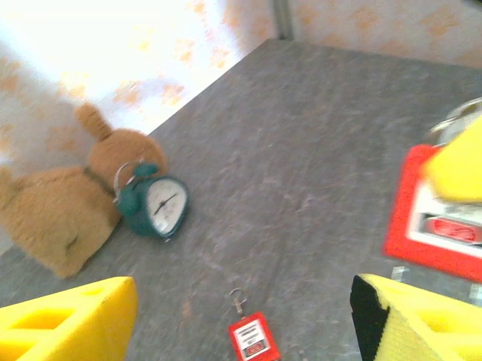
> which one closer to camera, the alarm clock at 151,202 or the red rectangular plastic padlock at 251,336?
the red rectangular plastic padlock
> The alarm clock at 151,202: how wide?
approx. 105 mm
